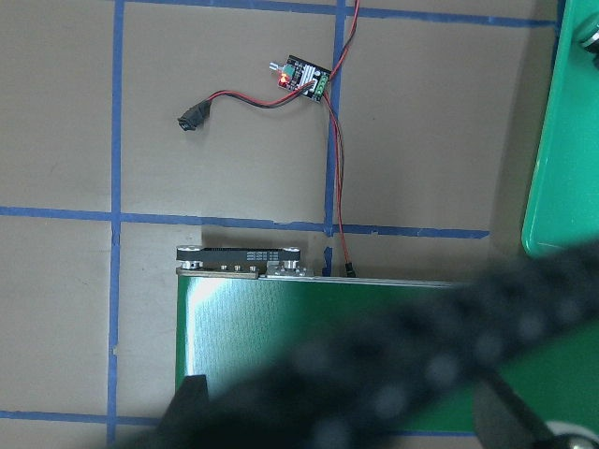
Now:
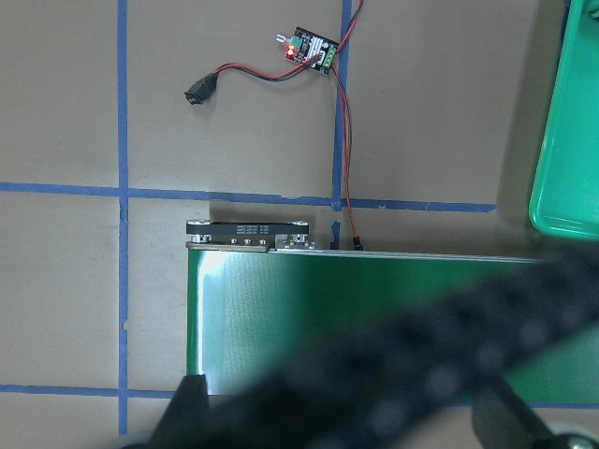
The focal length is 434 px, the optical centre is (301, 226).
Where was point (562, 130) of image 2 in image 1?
[555, 157]
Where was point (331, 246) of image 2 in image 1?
[323, 272]
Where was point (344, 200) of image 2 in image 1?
[337, 226]
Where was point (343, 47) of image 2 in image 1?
[336, 75]
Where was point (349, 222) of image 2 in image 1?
[341, 248]
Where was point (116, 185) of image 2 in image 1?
[109, 210]
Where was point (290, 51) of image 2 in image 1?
[283, 79]
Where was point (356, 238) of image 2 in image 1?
[348, 265]
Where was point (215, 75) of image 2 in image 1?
[209, 102]
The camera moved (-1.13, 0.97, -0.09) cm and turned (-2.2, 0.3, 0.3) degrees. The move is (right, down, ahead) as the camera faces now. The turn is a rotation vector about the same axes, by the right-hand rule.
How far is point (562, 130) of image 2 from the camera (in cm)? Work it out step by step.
Match in image 1: (555, 157)
Lens distortion: small
Corrected for the turn = (555, 157) rotated by (2.2, -0.3, -0.3) degrees = (553, 139)
Parallax in x = 553 − 562 = -9 px, too small to triangulate
Depth ≈ 48.9 cm
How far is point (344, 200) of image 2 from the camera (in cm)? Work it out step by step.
Match in image 1: (337, 226)
Lens distortion: small
Corrected for the turn = (337, 226) rotated by (2.2, -0.3, -0.3) degrees = (335, 209)
Parallax in x = 335 − 344 = -9 px, too small to triangulate
Depth ≈ 49.4 cm
